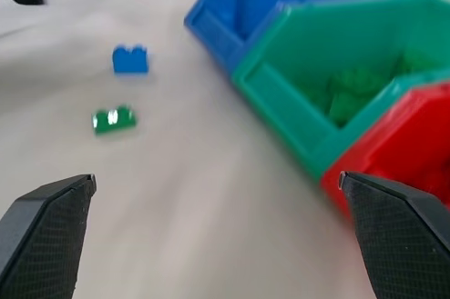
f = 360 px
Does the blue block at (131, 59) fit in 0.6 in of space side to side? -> No.
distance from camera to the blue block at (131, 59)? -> 336 mm.
